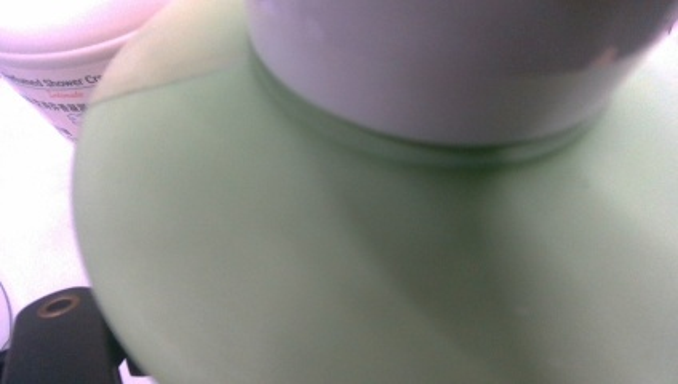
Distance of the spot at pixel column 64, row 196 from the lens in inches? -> 9.9 inches
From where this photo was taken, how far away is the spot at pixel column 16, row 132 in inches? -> 11.1 inches
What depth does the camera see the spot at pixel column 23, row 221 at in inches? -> 9.4 inches
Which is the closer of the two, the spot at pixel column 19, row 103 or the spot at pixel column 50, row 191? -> the spot at pixel column 50, row 191
